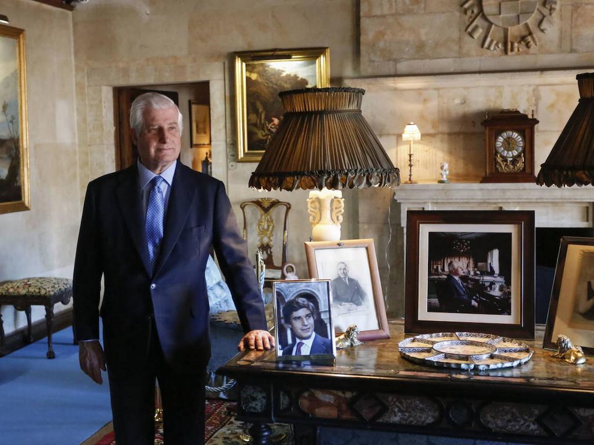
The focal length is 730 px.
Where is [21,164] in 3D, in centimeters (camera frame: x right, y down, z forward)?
(-275, -58, 727)

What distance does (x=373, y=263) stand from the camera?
270 centimetres

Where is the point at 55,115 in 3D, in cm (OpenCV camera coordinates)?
(-266, -118, 803)

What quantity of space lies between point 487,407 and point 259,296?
90 centimetres

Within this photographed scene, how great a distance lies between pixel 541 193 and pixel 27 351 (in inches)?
204

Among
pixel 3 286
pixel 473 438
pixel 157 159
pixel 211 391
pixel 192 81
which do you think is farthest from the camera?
pixel 192 81

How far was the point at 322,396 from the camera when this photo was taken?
224 cm

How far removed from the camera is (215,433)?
15.8ft

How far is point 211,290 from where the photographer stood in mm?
5657

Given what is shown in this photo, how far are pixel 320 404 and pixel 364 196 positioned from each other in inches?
217

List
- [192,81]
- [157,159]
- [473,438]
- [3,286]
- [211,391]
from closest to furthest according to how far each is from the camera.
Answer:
[473,438]
[157,159]
[211,391]
[3,286]
[192,81]

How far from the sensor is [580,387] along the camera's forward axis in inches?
80.1

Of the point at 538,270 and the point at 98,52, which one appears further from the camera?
the point at 98,52

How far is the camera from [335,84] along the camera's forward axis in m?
7.75

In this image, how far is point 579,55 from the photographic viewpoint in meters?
7.13

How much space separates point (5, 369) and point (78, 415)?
1590mm

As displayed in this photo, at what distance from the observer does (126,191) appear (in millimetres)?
2597

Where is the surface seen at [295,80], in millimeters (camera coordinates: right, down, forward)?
(-13, -1510, 7783)

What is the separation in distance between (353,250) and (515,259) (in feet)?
1.86

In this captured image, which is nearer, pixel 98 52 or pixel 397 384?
pixel 397 384

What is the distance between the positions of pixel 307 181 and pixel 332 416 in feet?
2.75

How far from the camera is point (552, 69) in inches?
282
